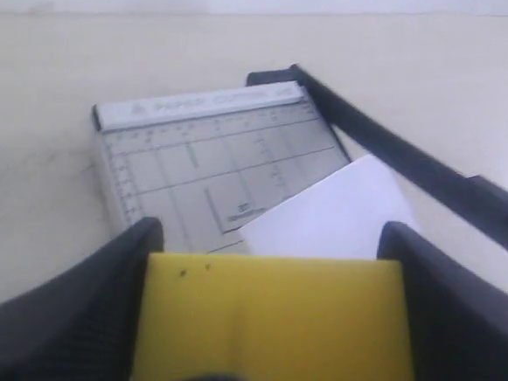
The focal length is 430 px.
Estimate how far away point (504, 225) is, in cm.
24.1
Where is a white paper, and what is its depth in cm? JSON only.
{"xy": [335, 219], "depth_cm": 31.1}
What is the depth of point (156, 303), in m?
0.10
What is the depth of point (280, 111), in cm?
35.5
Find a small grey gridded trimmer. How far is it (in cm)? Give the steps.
Pixel: (201, 162)
Edges: (103, 186), (346, 158)
Span in pixels = √((346 − 103)² + (186 − 158)²) = 245 px
True span ≈ 18.2 cm
Distance = focal length × true span / span in pixels = 430 × 18.2 / 245 = 31.9 cm
